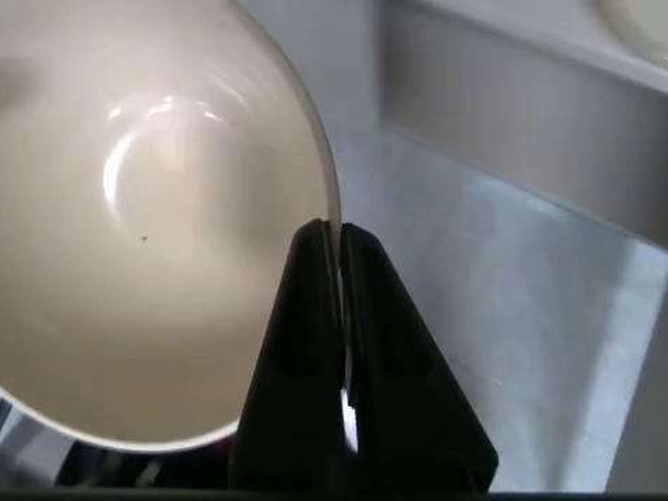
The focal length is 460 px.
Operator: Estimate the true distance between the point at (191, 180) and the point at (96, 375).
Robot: About 3.3in, straight-line.
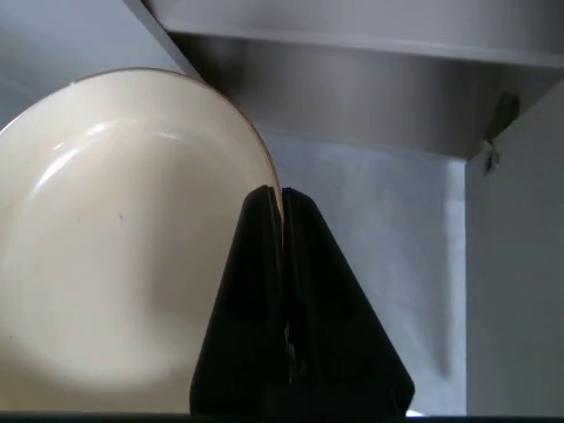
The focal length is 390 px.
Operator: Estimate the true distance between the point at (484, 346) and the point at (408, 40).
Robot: About 14.6in, straight-line.
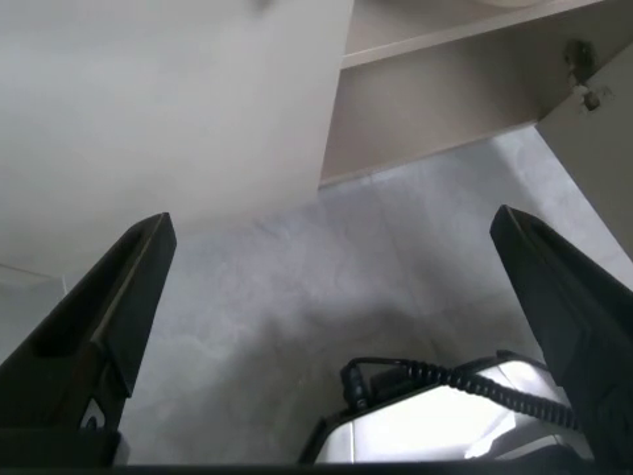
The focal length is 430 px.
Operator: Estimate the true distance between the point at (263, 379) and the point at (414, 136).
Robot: About 17.7in, straight-line.
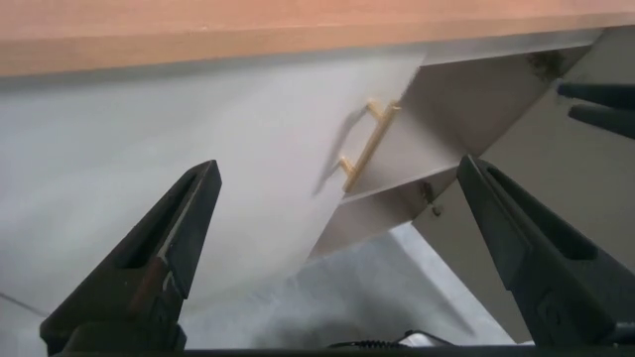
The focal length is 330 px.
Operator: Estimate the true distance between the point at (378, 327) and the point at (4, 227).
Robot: About 34.0in, straight-line.
